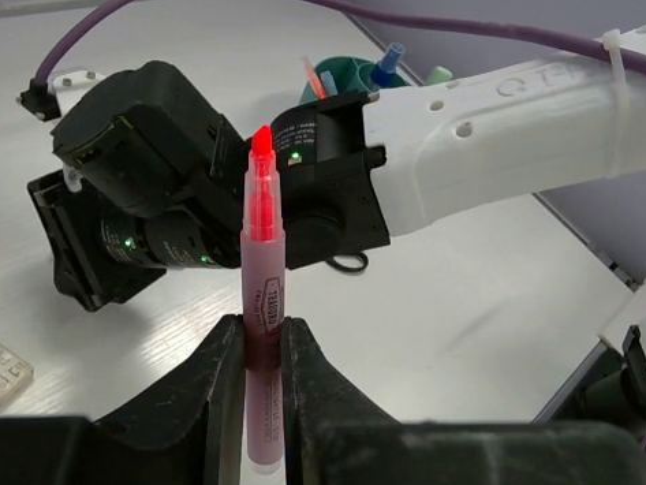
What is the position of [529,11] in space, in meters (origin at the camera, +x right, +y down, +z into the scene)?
(0.281, -0.315, 0.762)

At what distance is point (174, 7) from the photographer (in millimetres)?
727

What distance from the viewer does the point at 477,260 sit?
0.650 meters

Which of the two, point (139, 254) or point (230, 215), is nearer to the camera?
point (230, 215)

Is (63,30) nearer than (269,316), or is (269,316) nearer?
(269,316)

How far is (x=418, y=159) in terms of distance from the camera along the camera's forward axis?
0.253 m

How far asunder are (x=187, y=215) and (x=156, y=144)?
0.154ft

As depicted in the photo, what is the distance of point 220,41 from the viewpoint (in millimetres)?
720

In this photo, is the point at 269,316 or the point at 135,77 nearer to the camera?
the point at 269,316

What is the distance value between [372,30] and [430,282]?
52.8 centimetres

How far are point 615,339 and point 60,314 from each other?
0.609 metres

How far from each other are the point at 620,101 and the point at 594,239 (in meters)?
0.624

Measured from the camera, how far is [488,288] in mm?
628

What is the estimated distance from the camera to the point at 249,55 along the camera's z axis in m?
0.725

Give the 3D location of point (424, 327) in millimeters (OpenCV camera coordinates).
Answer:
(104, 88, 556)

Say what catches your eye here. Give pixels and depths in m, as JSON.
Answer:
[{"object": "uncapped pink highlighter", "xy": [261, 241], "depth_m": 0.124}]

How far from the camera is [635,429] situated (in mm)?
508

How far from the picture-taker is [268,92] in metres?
0.693
